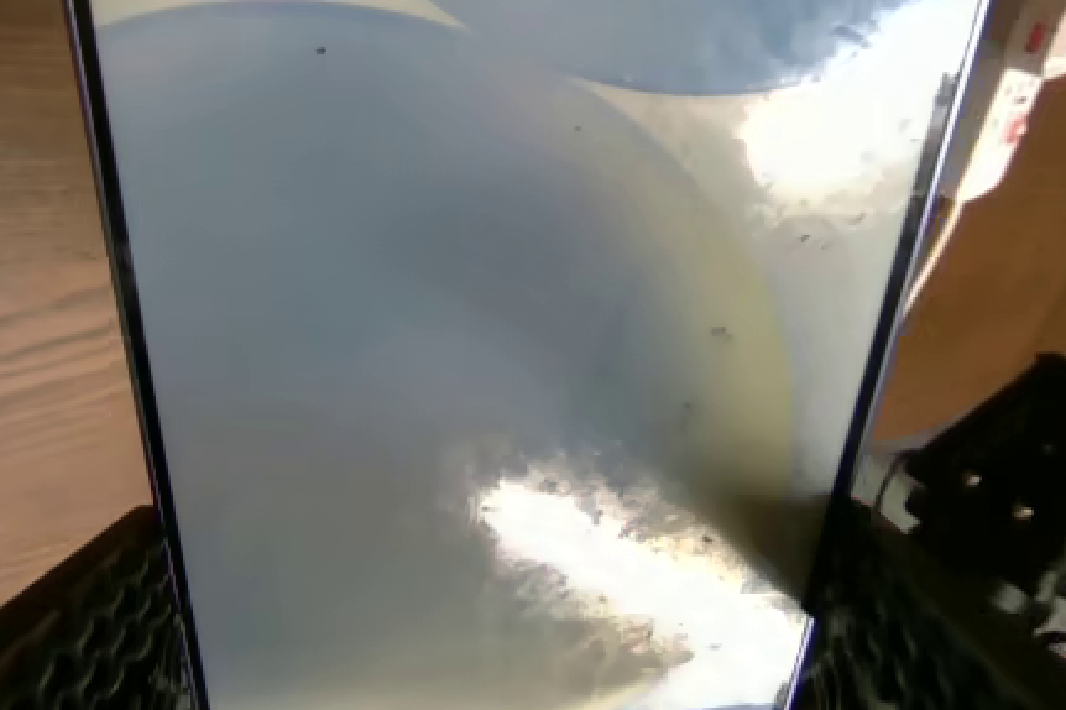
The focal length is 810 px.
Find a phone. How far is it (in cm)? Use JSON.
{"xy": [523, 72], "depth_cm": 7.2}
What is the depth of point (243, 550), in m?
0.091
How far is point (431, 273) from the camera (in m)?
0.079
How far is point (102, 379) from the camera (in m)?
0.310
